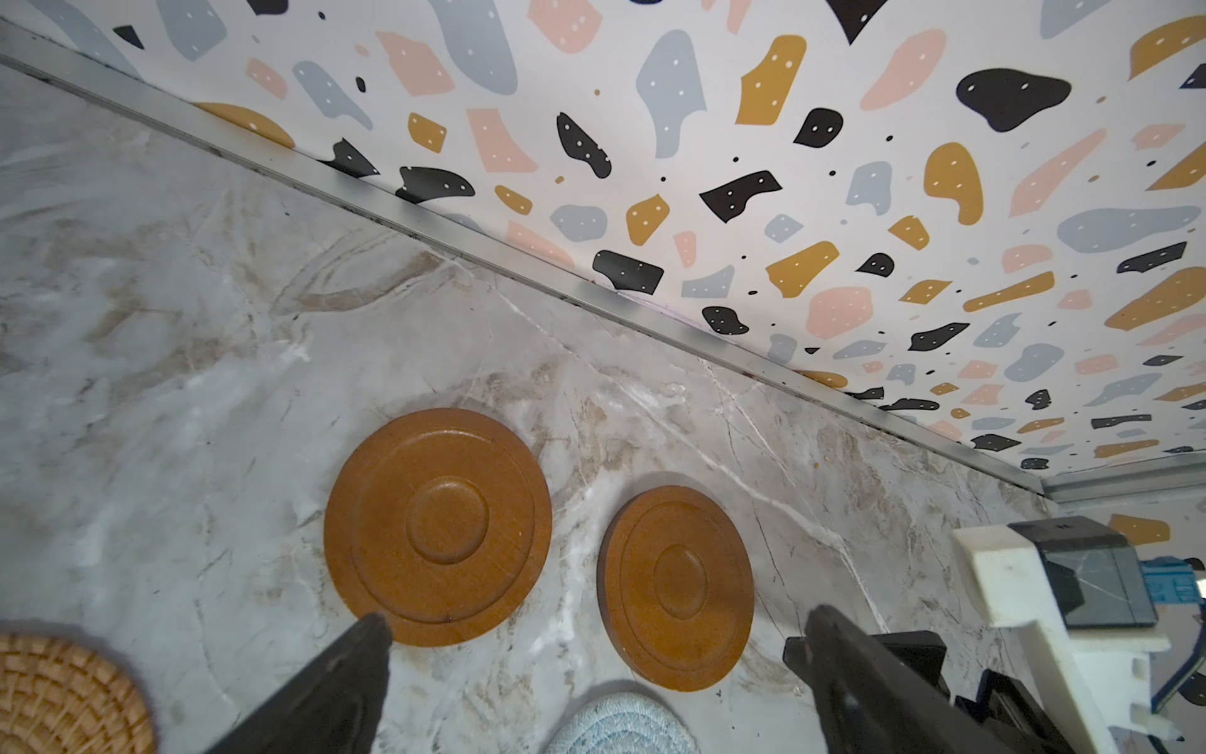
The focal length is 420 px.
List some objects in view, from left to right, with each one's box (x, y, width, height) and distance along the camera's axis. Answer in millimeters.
- round brown wooden plate: [324, 408, 227, 239]; 215 mm
- round brown wooden plate: [597, 486, 158, 205]; 260 mm

